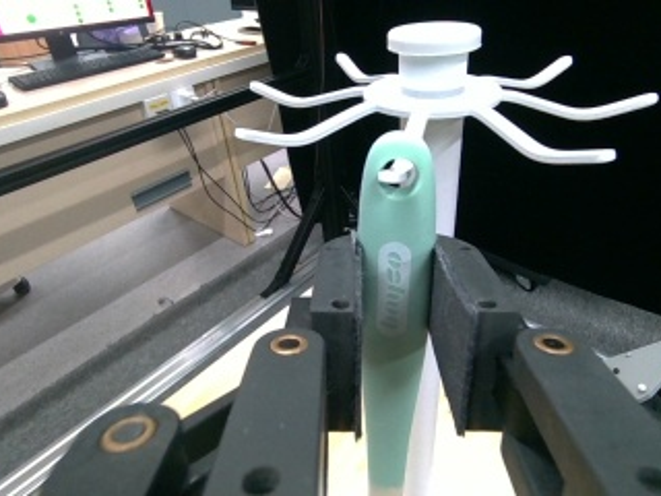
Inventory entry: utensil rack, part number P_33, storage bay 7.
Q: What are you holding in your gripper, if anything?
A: A green utensil handle.
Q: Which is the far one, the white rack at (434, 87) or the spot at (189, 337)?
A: spot at (189, 337)
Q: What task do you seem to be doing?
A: Hanging a utensil on a rack, or removing it.
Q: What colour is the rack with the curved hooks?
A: The rack with the curved hooks is white.
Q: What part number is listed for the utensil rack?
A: The part number listed for the utensil rack is P_33.
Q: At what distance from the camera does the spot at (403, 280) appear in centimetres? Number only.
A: 11.0
